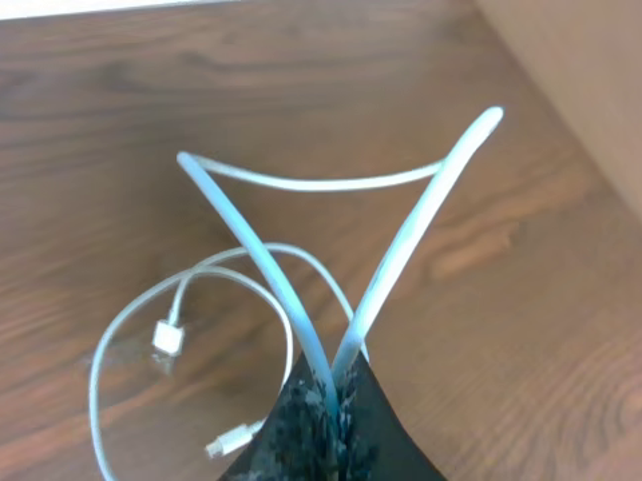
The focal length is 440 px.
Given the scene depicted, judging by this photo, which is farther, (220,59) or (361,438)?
(220,59)

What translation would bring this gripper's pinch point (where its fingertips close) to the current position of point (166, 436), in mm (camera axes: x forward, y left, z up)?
(179, 98, -90)

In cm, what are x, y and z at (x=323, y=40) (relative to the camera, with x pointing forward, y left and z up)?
(47.1, -0.2, 21.8)

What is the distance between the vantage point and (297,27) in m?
0.47

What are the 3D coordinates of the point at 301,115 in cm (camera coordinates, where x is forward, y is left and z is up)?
(41.6, 1.9, 12.0)

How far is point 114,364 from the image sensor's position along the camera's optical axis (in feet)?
0.93

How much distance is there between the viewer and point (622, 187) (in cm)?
48.5

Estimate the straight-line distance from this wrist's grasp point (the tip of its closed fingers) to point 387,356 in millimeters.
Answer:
250

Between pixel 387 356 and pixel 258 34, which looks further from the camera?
pixel 258 34

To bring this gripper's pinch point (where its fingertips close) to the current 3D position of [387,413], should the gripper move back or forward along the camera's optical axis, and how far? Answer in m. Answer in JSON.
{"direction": "back", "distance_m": 0.025}

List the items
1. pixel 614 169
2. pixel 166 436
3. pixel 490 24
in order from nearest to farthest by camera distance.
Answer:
pixel 166 436 < pixel 614 169 < pixel 490 24

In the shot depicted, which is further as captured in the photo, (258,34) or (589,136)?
(589,136)

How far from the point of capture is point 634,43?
436 millimetres

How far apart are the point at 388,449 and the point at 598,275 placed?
0.45m

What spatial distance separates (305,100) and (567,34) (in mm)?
318

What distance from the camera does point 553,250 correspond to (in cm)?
42.2

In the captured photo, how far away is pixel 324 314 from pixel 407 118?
23.4 cm

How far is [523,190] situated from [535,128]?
98mm

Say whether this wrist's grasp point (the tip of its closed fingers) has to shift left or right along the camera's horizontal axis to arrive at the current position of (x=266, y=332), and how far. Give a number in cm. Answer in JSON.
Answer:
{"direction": "left", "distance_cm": 4.0}

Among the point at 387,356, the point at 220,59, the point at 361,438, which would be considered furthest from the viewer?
the point at 220,59

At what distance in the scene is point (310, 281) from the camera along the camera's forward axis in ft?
1.13

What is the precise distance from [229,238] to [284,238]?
0.04 m

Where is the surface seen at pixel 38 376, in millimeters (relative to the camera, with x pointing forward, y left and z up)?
(271, 178, -85)

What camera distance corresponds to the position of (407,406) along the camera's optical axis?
0.32m

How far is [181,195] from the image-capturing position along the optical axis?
348 mm

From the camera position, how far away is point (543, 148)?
48.5 cm

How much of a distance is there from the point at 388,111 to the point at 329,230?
160 millimetres
